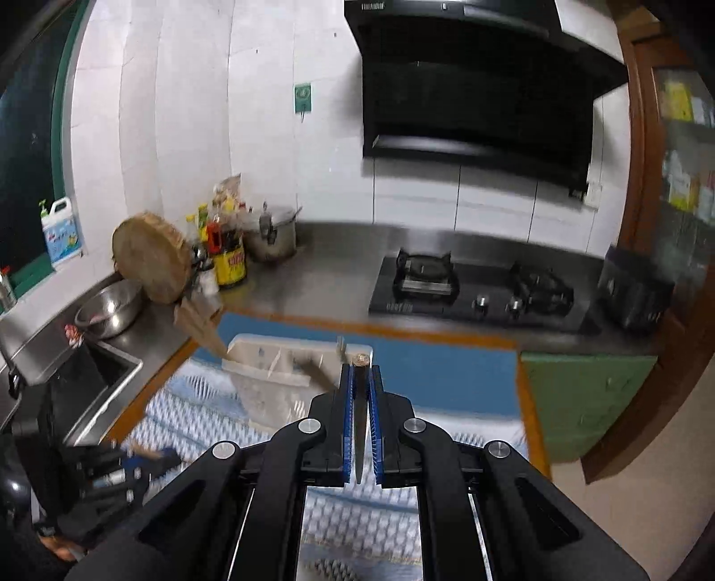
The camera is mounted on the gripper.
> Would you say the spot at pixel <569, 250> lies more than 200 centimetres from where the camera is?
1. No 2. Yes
1
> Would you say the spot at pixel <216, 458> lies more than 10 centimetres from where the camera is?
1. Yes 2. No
2
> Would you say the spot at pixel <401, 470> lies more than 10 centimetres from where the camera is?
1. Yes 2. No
2
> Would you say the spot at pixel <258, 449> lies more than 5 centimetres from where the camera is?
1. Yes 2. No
1
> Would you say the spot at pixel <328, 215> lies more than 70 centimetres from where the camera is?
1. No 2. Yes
2
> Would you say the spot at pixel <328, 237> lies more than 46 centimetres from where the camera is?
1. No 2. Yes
2
